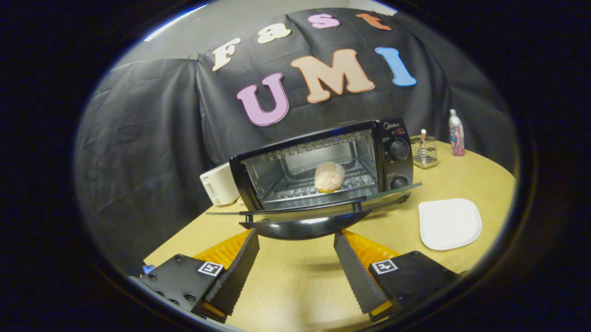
- the surface at column 180, row 152 observed depth: 68.3 centimeters
- depth reading for the surface at column 260, row 128: 79.7 centimeters
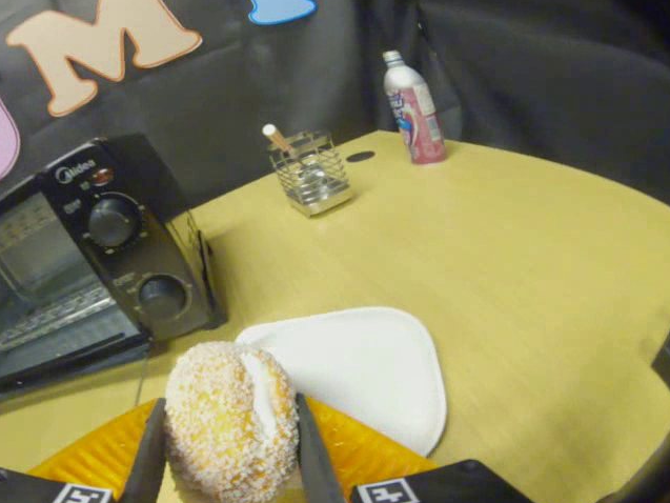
- the orange plate located at column 362, row 449 observed depth: 9.4 centimeters
- depth reading for the sugar-crusted cream bun located at column 228, row 444: 9.4 centimeters
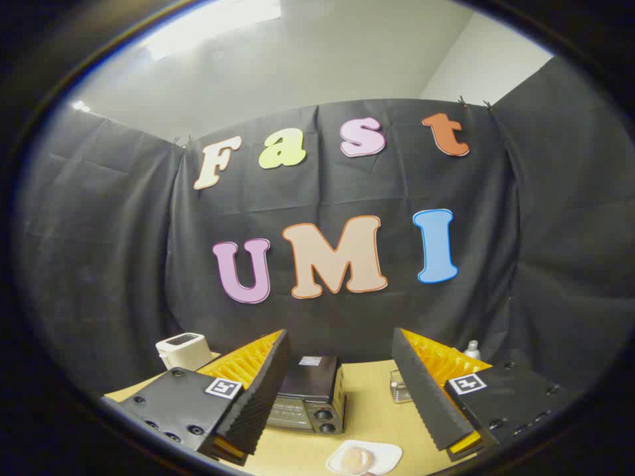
- the white bottle located at column 473, row 348 observed depth: 38.5 centimeters
- depth reading for the dark toaster oven located at column 314, row 393: 32.0 centimeters
